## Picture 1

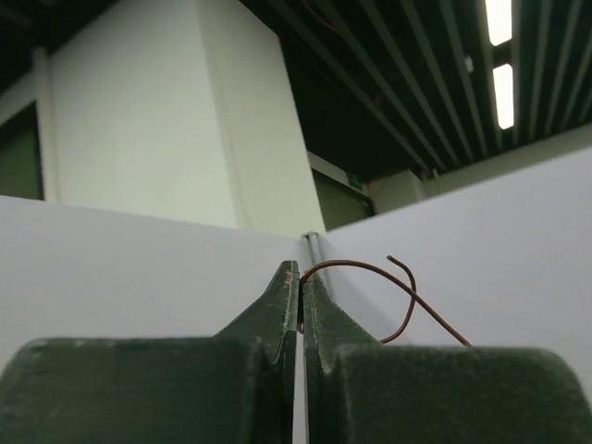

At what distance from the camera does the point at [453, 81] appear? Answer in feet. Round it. 7
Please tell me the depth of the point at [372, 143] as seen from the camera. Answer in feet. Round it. 10
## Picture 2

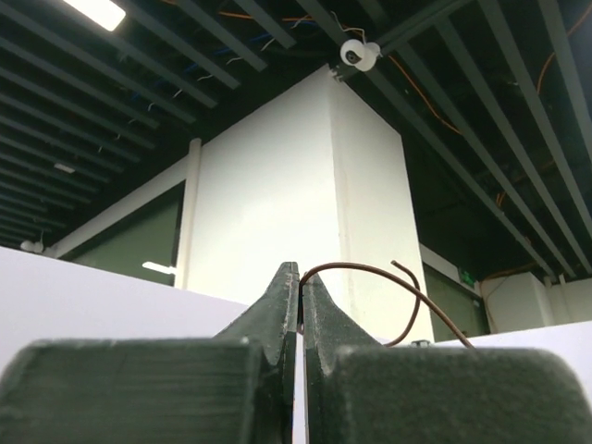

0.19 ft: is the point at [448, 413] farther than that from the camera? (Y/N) N
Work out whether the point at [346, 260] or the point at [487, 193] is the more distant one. point at [487, 193]
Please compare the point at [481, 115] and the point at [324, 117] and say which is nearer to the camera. point at [324, 117]
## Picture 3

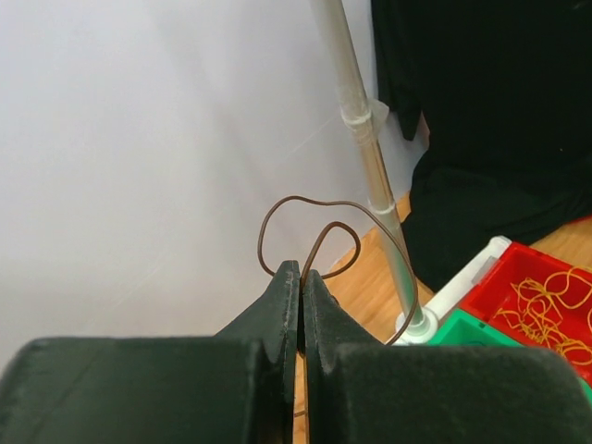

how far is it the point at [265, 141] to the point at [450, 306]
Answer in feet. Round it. 1
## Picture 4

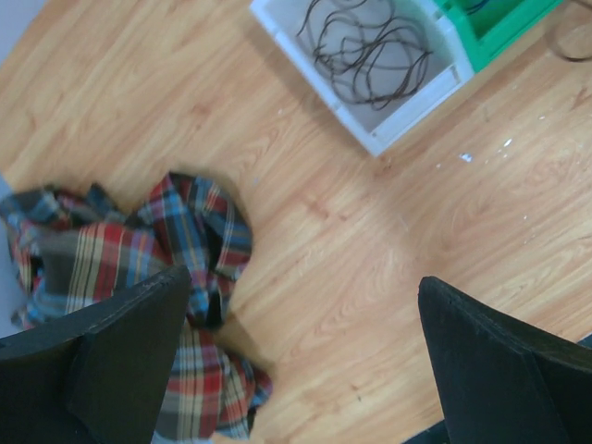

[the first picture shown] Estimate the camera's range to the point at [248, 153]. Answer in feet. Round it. 4
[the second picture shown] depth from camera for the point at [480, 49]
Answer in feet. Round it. 5
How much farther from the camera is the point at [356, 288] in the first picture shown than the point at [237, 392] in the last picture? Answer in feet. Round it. 1
